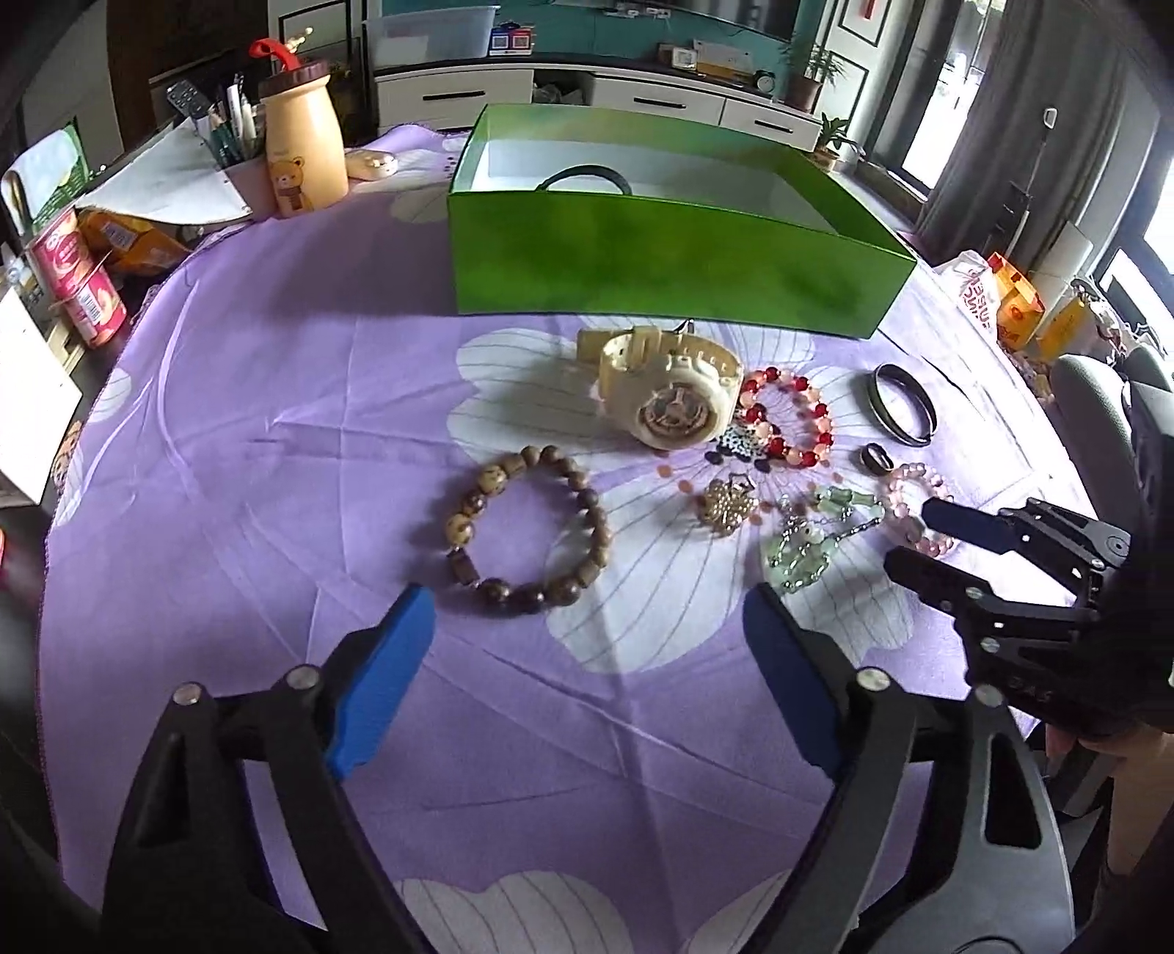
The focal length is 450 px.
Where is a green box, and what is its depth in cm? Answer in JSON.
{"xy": [727, 227], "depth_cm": 19.4}
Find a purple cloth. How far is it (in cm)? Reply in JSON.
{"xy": [588, 776], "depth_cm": 12.1}
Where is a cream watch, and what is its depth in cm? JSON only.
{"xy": [670, 389], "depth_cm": 16.8}
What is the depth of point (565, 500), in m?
0.176
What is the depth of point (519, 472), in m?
0.179
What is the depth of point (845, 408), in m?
0.228
